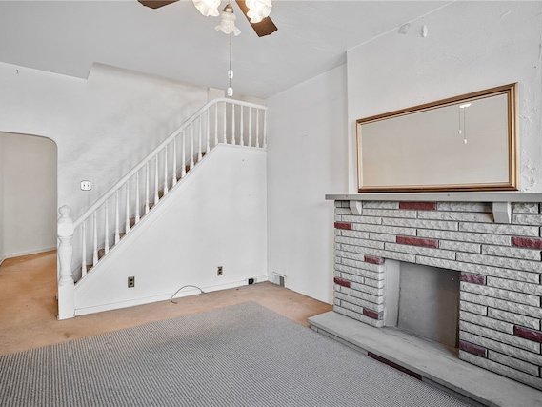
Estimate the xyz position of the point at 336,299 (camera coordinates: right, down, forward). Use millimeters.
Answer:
(671, 983, 3251)

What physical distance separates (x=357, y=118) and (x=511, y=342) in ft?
7.06

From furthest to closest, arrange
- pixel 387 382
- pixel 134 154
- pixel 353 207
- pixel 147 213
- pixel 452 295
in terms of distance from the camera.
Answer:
pixel 134 154 > pixel 147 213 > pixel 353 207 > pixel 452 295 > pixel 387 382

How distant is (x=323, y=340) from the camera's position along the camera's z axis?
2.75 m

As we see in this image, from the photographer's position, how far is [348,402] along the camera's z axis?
6.30 feet

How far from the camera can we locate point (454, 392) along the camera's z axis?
1975mm

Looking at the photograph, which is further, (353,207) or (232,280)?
(232,280)

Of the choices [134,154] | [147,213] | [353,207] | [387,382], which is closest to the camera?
[387,382]

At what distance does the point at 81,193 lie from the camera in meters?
4.06

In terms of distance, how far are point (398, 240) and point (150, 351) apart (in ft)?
7.40

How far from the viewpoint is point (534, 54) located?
6.54ft

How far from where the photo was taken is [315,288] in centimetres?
391

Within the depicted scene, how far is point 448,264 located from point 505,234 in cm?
45

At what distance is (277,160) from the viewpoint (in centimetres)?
458

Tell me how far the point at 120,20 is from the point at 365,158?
2.45 metres

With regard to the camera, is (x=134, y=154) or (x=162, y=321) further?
(x=134, y=154)

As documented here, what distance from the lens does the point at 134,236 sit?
3.71 m

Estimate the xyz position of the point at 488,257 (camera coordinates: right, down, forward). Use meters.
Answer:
(1.47, 0.37, 2.16)

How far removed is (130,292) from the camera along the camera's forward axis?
369 centimetres

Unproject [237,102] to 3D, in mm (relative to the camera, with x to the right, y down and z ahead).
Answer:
(-468, -1415, 4458)

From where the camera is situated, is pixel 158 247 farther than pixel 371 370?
Yes

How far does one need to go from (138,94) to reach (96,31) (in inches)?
65.1

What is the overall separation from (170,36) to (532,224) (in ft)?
10.4
